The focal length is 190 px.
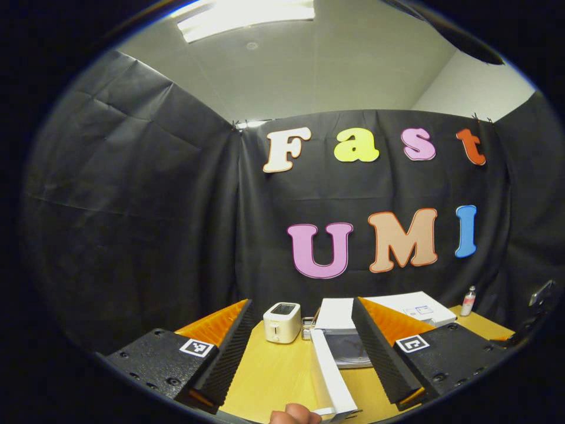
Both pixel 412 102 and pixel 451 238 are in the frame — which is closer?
pixel 451 238

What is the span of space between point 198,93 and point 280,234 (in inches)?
90.14

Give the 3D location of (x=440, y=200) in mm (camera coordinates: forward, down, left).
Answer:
(652, -67, -733)

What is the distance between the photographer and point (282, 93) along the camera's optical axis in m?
1.901

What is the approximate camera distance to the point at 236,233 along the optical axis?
3.224 feet

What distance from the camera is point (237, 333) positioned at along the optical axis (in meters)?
0.100

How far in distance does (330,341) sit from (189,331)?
0.417m

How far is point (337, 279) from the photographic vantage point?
76.8 centimetres

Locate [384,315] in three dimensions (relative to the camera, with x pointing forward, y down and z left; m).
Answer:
(0.101, 0.085, -0.071)

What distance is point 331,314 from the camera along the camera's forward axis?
475mm

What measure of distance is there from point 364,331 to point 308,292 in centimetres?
77.9

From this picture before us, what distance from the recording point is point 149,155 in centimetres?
53.3

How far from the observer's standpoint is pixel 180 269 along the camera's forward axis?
1.990 ft

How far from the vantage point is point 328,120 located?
100.0cm

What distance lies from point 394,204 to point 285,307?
2.296 ft

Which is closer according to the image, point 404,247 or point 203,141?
point 404,247

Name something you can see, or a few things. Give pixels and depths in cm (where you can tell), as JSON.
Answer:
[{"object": "white toaster", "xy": [282, 322], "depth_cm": 57.7}, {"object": "microwave", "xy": [395, 306]}]

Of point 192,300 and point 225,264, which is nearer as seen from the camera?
point 192,300
